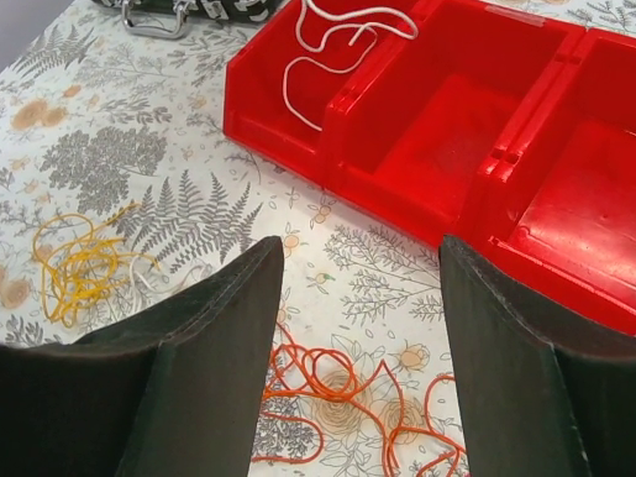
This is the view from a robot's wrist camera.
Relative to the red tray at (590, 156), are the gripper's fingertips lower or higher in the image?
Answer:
lower
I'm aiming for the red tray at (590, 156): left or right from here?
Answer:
right
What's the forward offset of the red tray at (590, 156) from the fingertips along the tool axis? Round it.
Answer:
0.17 metres
